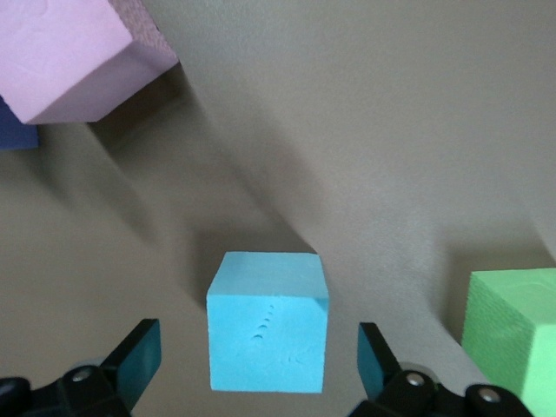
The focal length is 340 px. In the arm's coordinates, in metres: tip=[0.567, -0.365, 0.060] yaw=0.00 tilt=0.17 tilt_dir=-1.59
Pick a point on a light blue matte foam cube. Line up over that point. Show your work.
Light blue matte foam cube: pixel (267, 299)
Spot straight below the gripper: (260, 330)
Offset right in the picture ≈ 0.004 m
Offset up in the picture ≈ 0.017 m
Picture right, in the arm's axes = (cos(yaw), sin(yaw)) = (cos(0.00), sin(0.00)) = (1.000, 0.000)
Picture up, in the arm's axes = (-sin(yaw), cos(yaw)) = (0.000, 1.000)
Move = offset right × picture right + offset up × picture up = 0.004 × (1.000, 0.000) + 0.017 × (0.000, 1.000) = (0.004, 0.017) m
Target = tip + move = (0.567, -0.365) + (0.004, 0.017) = (0.571, -0.348) m
Distance to move = √(0.004² + 0.017²) = 0.017 m
Lined up already (within 0.02 m)? 0.017 < 0.02, so yes
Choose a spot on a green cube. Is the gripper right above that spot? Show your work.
Green cube: pixel (510, 314)
Spot straight below the gripper: (260, 330)
Offset right in the picture ≈ 0.139 m
Offset up in the picture ≈ -0.005 m (as if seen from straight overhead; perspective puts the point's pixel above the landing spot)
Picture right, in the arm's axes = (cos(yaw), sin(yaw)) = (cos(0.00), sin(0.00)) = (1.000, 0.000)
Picture up, in the arm's axes = (-sin(yaw), cos(yaw)) = (0.000, 1.000)
Move = offset right × picture right + offset up × picture up = 0.139 × (1.000, 0.000) + (-0.005) × (0.000, 1.000) = (0.139, -0.005) m
Target = tip + move = (0.567, -0.365) + (0.139, -0.005) = (0.706, -0.370) m
Distance to move = √(0.139² + (-0.005)²) = 0.139 m
Lined up (within 0.02 m)? 0.139 ≥ 0.02, so no
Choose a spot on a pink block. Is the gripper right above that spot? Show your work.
Pink block: pixel (76, 56)
Spot straight below the gripper: (260, 330)
Offset right in the picture ≈ -0.071 m
Offset up in the picture ≈ 0.130 m
Picture right, in the arm's axes = (cos(yaw), sin(yaw)) = (cos(0.00), sin(0.00)) = (1.000, 0.000)
Picture up, in the arm's axes = (-sin(yaw), cos(yaw)) = (0.000, 1.000)
Move = offset right × picture right + offset up × picture up = -0.071 × (1.000, 0.000) + 0.130 × (0.000, 1.000) = (-0.071, 0.130) m
Target = tip + move = (0.567, -0.365) + (-0.071, 0.130) = (0.496, -0.235) m
Distance to move = √((-0.071)² + 0.130²) = 0.148 m
Lined up (within 0.02 m)? 0.148 ≥ 0.02, so no
